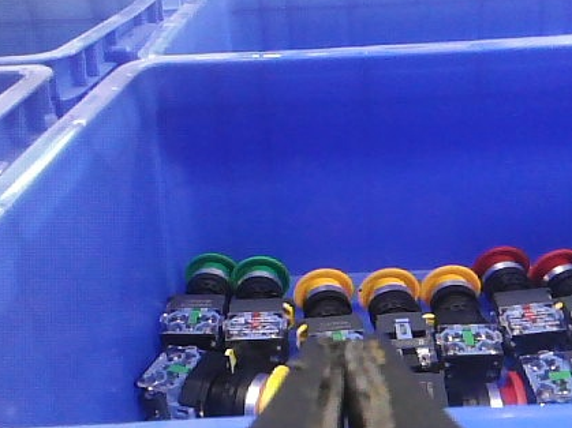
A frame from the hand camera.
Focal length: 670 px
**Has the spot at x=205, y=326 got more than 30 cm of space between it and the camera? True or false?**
True.

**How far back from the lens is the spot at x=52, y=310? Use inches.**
~10.5 in.

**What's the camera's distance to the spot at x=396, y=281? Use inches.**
~15.7 in.

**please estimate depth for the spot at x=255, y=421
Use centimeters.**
~8.4 cm.

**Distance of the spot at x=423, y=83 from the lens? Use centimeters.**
~40.2 cm.

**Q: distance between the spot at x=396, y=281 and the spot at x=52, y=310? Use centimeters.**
~20.3 cm.

